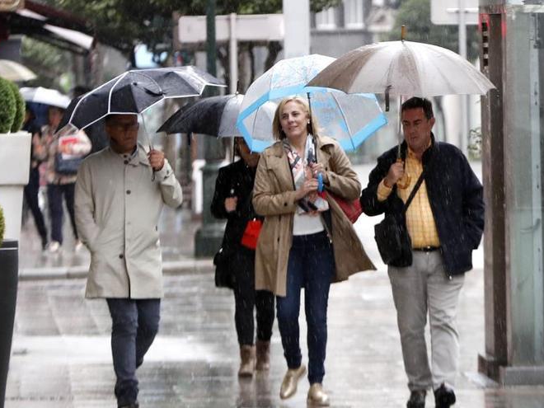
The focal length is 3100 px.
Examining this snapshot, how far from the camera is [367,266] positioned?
17335 millimetres

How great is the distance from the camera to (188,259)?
1503 inches

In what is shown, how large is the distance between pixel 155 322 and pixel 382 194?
1781 millimetres

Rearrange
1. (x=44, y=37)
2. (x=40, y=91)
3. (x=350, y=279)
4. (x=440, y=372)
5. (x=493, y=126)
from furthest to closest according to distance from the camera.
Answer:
(x=44, y=37) > (x=40, y=91) > (x=350, y=279) > (x=493, y=126) > (x=440, y=372)

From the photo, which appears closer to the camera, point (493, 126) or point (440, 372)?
point (440, 372)

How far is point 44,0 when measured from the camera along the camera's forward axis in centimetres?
6532

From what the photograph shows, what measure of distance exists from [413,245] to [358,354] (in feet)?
18.8

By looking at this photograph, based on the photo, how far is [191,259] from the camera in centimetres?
3812

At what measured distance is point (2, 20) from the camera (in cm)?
3890

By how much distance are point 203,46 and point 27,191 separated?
6.08m

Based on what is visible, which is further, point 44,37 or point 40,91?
point 44,37

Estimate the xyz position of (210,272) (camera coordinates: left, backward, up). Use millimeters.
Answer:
(709, -35807, -790)

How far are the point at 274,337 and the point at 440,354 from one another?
285 inches

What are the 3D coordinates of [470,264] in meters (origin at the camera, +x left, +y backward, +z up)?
(-1.03, -16.18, -0.32)

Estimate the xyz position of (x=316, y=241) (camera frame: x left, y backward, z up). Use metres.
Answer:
(-0.25, -17.58, -0.21)

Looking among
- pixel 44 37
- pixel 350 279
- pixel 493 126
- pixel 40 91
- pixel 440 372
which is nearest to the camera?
pixel 440 372

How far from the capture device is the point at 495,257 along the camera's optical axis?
63.9 ft

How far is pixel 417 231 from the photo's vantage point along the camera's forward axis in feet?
53.3

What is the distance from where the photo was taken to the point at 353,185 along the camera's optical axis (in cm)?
1746

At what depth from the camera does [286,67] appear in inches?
722

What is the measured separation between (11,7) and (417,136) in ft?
29.7

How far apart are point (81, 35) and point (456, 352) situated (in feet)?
118

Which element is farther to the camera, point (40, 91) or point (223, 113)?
point (40, 91)
